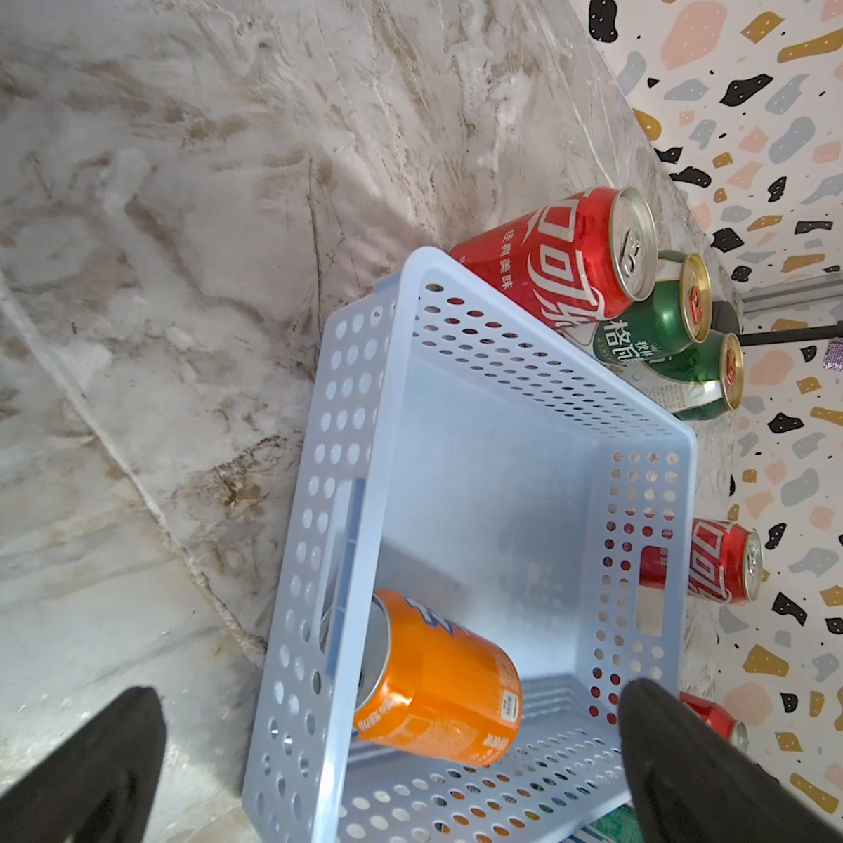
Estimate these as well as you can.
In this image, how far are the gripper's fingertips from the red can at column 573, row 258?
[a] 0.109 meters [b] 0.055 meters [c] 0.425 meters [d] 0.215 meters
[d] 0.215 meters
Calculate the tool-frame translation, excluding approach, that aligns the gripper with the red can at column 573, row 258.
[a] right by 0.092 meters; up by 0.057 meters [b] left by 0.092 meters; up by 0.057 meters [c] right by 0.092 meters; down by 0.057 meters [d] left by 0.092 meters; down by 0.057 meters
[a] right by 0.092 meters; up by 0.057 meters
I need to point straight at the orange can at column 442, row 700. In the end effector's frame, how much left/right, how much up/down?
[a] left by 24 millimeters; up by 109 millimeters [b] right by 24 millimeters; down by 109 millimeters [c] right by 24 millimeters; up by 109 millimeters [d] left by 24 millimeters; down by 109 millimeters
[b] right by 24 millimeters; down by 109 millimeters
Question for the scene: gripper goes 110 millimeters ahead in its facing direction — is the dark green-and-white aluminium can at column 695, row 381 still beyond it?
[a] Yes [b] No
[a] Yes
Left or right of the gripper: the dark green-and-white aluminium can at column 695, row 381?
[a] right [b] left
[a] right
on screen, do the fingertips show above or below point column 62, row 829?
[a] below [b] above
[b] above
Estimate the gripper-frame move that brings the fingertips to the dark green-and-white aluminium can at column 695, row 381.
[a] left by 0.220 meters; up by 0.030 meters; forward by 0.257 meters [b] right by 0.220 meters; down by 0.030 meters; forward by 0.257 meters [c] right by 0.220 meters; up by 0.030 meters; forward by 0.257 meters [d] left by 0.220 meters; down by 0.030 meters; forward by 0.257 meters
[b] right by 0.220 meters; down by 0.030 meters; forward by 0.257 meters
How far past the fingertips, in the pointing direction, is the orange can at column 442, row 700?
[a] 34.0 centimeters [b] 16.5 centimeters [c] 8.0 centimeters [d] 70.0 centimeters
[c] 8.0 centimeters
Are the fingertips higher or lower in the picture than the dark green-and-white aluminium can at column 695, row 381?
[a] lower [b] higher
[a] lower
